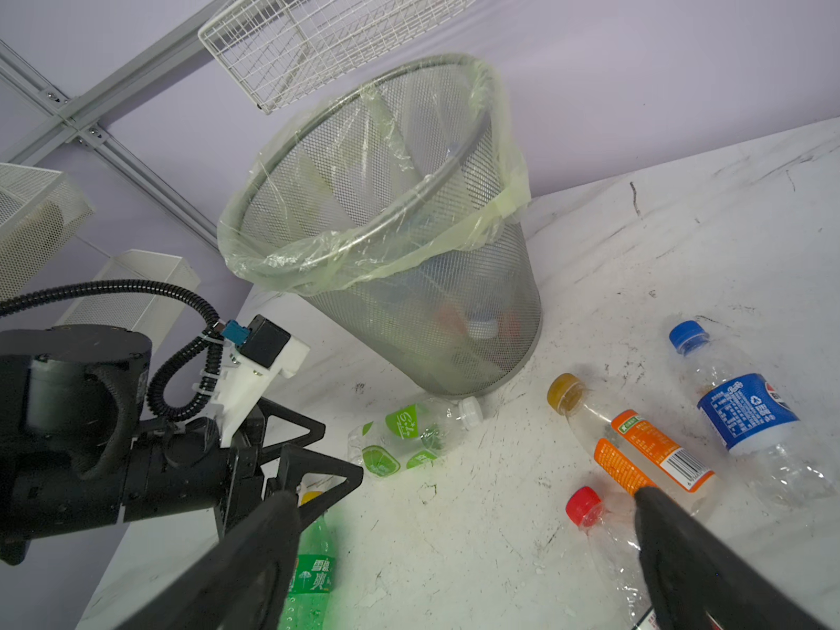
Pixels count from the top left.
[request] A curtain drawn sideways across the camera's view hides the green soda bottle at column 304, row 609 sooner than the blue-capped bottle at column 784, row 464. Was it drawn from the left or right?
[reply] left
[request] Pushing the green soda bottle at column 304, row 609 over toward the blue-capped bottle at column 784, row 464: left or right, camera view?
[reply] right
